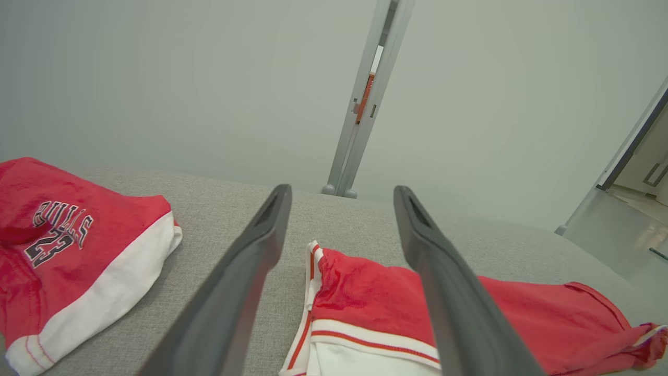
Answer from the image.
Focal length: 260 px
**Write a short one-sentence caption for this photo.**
A robot gripper reaches over a grey surface with red and white clothes lying on it.

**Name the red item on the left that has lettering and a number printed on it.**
a sports jersey

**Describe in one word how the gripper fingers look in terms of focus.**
Blurry

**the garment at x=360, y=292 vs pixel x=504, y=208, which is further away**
pixel x=504, y=208

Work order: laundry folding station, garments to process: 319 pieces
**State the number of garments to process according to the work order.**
319 pieces

